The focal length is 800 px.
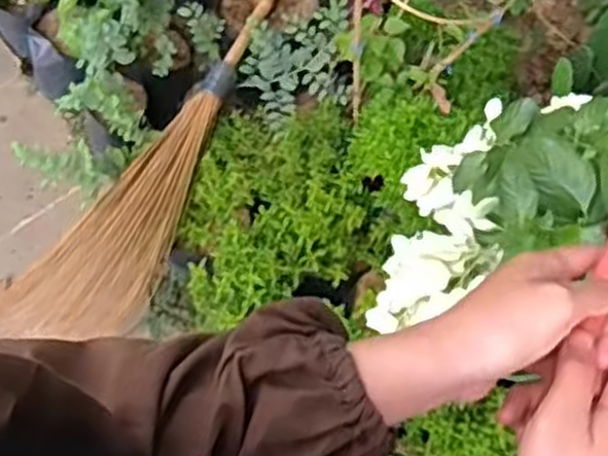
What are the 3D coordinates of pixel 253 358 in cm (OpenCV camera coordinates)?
(-2.4, 6.2, 38.3)

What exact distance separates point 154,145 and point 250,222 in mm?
219

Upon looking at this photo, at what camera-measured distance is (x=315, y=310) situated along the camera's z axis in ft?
1.411

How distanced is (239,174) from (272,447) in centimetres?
106.4

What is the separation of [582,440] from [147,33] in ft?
4.279

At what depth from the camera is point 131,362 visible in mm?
405

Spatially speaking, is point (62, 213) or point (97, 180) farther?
point (62, 213)

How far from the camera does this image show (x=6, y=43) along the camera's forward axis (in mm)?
1735

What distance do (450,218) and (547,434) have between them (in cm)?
69.8

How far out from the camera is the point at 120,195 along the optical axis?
1352 millimetres

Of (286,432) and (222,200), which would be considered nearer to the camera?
(286,432)

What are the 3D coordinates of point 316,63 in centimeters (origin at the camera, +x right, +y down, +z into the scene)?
(2.2, -30.1, 145.3)

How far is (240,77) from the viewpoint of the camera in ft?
5.041

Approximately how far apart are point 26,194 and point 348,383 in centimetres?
138.9

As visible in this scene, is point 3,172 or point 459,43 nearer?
point 459,43

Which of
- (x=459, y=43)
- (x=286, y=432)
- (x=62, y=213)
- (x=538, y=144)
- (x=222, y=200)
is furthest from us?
(x=62, y=213)

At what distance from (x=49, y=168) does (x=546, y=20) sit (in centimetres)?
116.1

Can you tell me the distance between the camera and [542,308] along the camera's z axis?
1.326 feet

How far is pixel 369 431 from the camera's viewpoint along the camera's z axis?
1.315ft

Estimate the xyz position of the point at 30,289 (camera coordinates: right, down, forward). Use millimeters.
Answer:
(-468, 106, 1337)

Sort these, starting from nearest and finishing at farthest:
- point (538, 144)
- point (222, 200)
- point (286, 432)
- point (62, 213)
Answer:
point (286, 432)
point (538, 144)
point (222, 200)
point (62, 213)

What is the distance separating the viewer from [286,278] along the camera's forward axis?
138.2 cm

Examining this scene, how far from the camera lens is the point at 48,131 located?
171.6cm
